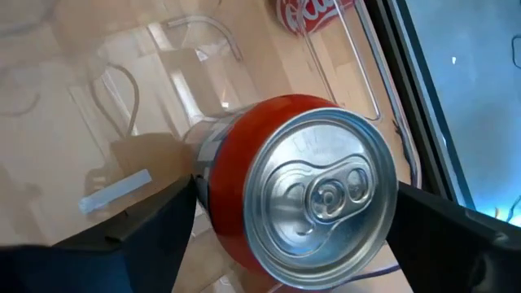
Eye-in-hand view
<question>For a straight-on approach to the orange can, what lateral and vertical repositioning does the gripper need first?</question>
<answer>Just 0.3 cm to the right and 1.6 cm up.</answer>
